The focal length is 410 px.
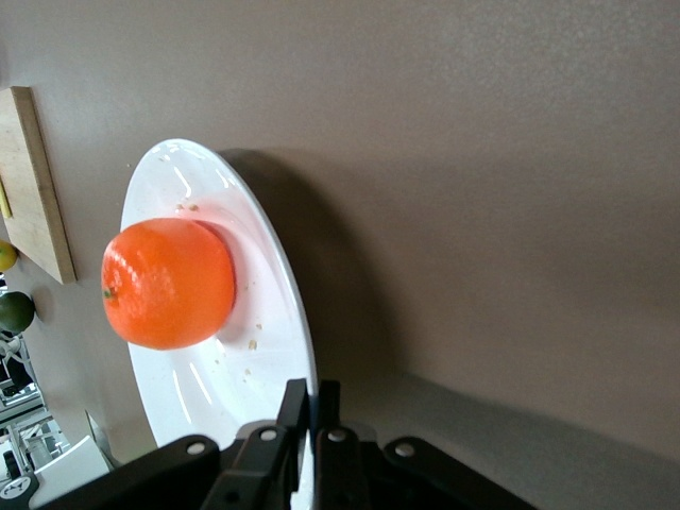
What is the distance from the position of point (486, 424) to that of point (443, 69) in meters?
0.124

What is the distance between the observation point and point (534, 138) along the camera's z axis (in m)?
0.115

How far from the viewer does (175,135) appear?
0.253m

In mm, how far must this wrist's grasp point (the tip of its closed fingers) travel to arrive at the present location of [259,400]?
87

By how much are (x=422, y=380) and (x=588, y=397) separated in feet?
0.198

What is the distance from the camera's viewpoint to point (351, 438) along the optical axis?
0.386 ft

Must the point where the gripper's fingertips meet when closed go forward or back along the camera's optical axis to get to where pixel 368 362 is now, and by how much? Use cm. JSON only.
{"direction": "forward", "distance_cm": 2.1}

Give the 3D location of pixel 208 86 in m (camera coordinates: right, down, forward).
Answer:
(-0.071, -0.090, 0.217)

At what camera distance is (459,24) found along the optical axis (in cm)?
12.1

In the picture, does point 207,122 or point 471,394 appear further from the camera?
point 207,122

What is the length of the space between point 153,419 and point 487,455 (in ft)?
0.733

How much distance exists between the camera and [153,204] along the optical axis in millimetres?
227

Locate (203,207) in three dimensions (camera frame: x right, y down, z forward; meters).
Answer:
(-0.071, -0.025, 0.208)

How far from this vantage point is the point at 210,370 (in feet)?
0.872

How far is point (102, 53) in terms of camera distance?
0.299 metres

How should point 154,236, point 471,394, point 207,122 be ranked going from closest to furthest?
point 471,394 → point 154,236 → point 207,122

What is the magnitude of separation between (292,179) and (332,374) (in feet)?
0.319

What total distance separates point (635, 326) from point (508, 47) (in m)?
0.084

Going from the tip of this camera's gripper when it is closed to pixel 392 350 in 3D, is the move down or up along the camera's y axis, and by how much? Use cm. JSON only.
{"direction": "up", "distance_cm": 2.1}

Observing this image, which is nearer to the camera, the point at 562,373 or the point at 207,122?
the point at 562,373

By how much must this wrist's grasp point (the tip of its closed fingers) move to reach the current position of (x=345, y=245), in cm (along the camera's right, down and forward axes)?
(1.2, -6.4, 1.2)

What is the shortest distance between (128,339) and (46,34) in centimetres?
33.6

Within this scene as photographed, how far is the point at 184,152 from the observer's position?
0.181 m

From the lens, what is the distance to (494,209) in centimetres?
12.8

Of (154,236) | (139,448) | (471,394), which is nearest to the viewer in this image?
(471,394)

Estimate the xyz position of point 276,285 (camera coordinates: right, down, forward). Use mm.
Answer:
(-32, 14, 202)

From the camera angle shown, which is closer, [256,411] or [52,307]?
[256,411]
